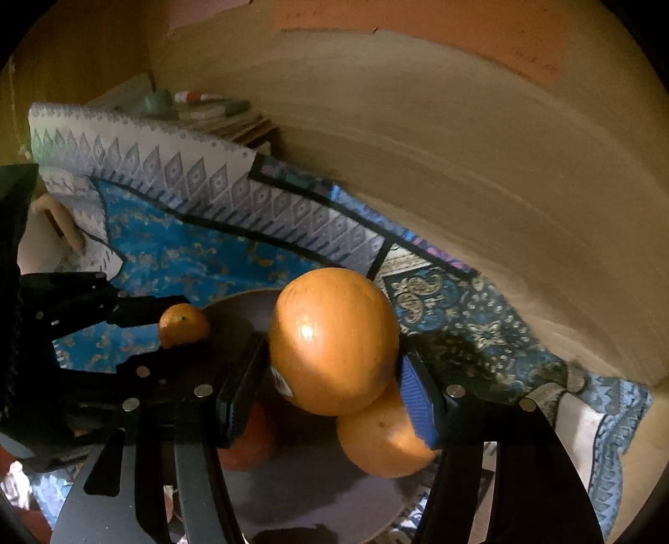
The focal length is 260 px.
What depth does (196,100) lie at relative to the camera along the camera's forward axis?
197 mm

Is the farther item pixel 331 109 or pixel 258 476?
pixel 331 109

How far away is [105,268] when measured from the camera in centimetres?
21.9

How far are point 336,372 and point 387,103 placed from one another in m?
0.166

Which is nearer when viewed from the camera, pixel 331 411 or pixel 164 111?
pixel 331 411

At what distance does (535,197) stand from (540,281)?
0.072 m

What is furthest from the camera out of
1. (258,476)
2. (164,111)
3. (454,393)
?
(164,111)

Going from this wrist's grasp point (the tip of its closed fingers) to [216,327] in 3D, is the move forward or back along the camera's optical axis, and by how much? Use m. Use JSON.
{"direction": "forward", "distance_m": 0.046}

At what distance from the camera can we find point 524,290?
0.553 ft

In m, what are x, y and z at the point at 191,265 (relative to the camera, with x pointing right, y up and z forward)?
(-0.126, 0.011, 0.218)

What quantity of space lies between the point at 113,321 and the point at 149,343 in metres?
0.071

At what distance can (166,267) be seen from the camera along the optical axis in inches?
8.56

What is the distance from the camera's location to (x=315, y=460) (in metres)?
0.134

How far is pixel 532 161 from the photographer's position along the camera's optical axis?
110 mm

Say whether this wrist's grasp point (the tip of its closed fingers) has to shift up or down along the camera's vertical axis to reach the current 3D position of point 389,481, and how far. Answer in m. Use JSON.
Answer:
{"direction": "down", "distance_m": 0.089}

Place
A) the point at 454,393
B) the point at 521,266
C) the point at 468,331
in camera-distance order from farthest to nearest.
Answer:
the point at 468,331
the point at 521,266
the point at 454,393

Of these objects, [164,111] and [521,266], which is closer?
[521,266]

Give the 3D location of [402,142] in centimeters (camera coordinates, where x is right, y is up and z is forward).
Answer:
(5.3, 9.5, 15.9)

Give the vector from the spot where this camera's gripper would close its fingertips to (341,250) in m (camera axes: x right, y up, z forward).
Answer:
(0.011, 0.059, 0.085)

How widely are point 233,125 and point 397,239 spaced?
170 millimetres

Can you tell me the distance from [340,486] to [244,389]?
0.107 metres

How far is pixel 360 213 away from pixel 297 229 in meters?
0.053

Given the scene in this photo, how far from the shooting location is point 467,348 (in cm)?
19.7

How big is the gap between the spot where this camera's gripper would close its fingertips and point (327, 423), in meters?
0.062

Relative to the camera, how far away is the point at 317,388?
0.279 feet

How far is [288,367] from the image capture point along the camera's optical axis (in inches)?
3.48

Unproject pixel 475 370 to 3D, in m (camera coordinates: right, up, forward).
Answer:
(0.128, -0.081, 0.187)
